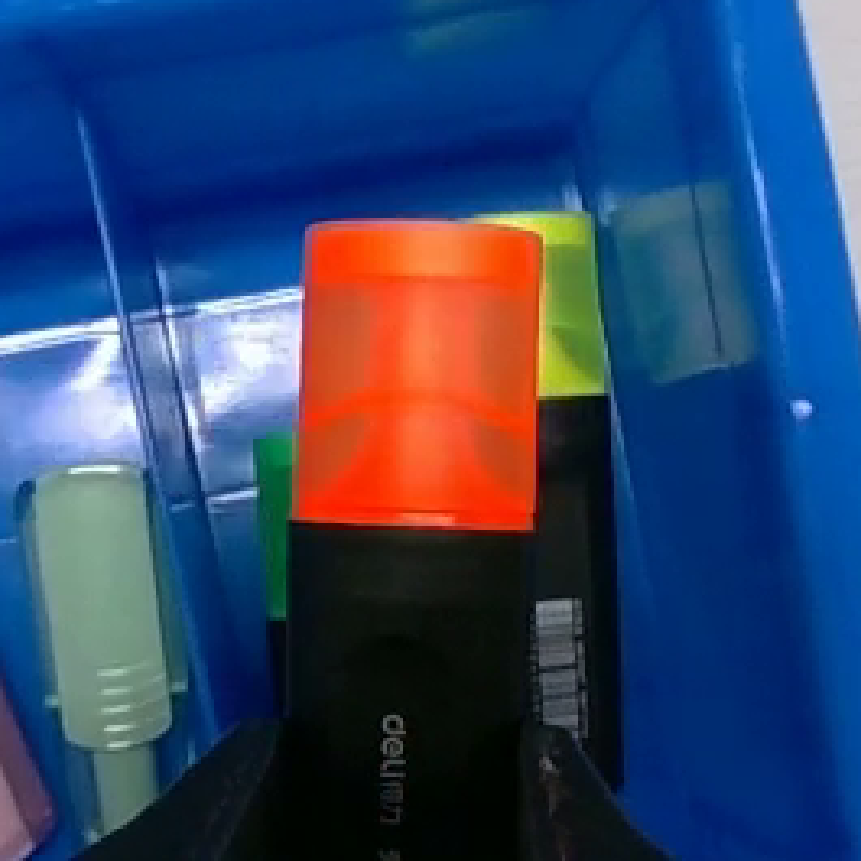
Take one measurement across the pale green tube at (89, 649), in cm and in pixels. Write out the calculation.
Actual size ≈ 2.1 cm
Opposite edges: (42, 657), (164, 638)
Apparent size = √((164 − 42)² + (657 − 638)²) = 123 px
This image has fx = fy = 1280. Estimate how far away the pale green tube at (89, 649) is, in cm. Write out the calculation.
Distance = focal length × actual size / apparent size = 1280 × 2.1 / 123 = 21.9 cm
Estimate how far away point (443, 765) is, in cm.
14.0
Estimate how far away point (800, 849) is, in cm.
19.0
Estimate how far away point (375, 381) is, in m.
0.14
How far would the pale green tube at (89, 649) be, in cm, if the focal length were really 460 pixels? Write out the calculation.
Distance = focal length × actual size / apparent size = 460 × 2.1 / 123 = 7.9 cm
